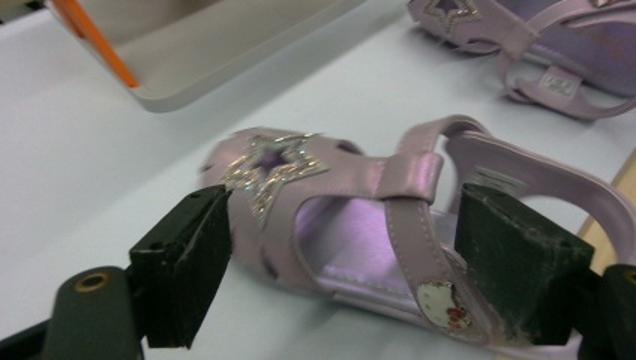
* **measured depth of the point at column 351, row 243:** 154 millimeters
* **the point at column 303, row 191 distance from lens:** 126 millimeters
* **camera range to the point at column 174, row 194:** 191 millimeters
